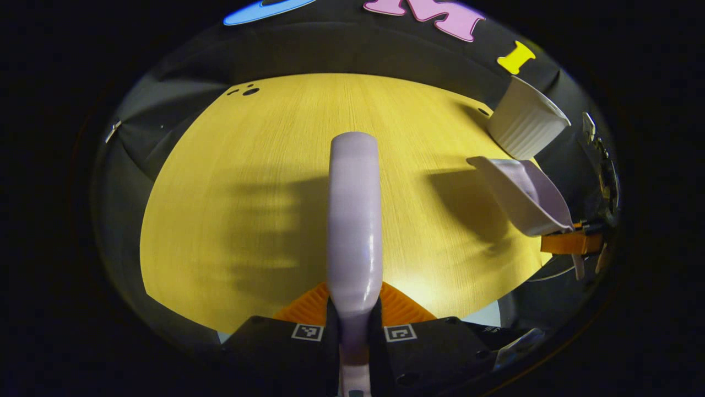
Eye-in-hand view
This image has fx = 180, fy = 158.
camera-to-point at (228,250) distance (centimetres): 16.7
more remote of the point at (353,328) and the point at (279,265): point at (279,265)
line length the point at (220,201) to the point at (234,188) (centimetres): 3.1
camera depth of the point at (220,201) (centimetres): 19.7
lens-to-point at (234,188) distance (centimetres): 21.0
